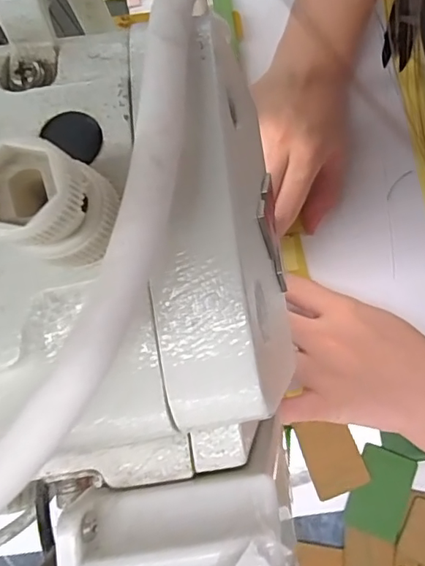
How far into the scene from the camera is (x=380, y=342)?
0.29m

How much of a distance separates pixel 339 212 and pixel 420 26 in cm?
15.9

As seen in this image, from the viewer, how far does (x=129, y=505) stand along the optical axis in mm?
117

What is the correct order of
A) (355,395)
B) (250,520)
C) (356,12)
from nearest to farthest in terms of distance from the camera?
1. (250,520)
2. (355,395)
3. (356,12)

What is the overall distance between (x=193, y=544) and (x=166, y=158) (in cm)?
7.5

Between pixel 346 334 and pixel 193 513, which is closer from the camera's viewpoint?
pixel 193 513

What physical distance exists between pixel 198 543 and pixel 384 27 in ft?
1.24

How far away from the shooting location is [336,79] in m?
0.32

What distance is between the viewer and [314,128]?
309 millimetres

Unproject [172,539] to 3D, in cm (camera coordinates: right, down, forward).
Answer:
(-0.7, 5.0, 10.9)

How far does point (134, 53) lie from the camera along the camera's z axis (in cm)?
10.9

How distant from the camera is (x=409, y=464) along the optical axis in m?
0.33

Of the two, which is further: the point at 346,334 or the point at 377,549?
the point at 377,549

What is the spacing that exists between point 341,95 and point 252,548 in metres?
0.30

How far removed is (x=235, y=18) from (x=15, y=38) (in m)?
0.30

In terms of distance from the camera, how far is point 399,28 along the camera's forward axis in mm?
355

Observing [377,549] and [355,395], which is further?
[377,549]

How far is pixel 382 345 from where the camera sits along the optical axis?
29.1cm

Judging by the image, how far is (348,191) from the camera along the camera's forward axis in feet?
1.15

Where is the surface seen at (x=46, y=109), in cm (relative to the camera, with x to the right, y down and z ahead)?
(-3.3, -3.6, 10.6)

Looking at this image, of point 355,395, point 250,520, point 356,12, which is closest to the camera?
point 250,520

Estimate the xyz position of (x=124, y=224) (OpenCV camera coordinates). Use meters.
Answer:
(-0.014, -0.010, 0.088)
